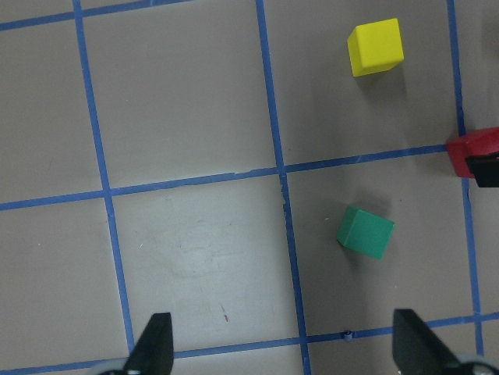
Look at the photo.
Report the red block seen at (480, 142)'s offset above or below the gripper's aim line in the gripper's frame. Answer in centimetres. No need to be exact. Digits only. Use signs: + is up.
8
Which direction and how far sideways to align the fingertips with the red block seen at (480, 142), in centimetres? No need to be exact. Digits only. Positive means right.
26
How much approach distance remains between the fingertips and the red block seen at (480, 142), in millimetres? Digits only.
280
